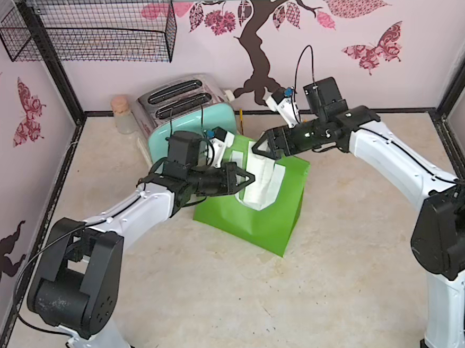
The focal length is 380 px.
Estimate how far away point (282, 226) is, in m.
0.869
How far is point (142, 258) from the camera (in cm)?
92.7
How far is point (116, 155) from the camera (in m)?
1.132
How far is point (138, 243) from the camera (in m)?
0.570
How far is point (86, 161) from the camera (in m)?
1.111
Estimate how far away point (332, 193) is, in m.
1.048
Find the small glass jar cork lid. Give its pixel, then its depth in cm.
(122, 104), 110.5 cm
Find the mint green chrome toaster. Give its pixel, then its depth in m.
(196, 103), 1.004 m
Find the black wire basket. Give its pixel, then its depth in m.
(34, 29), 0.978 m
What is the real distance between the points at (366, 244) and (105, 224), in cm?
66.2
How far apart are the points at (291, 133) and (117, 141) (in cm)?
60.2
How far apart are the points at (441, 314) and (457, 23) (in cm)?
82.2
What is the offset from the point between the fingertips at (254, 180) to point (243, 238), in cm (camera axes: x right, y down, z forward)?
-2.6, 13.7, 2.3
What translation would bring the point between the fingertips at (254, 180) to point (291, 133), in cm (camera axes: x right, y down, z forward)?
7.7, -10.5, -6.9
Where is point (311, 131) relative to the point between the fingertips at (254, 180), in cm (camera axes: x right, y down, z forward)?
11.5, -10.9, -9.0
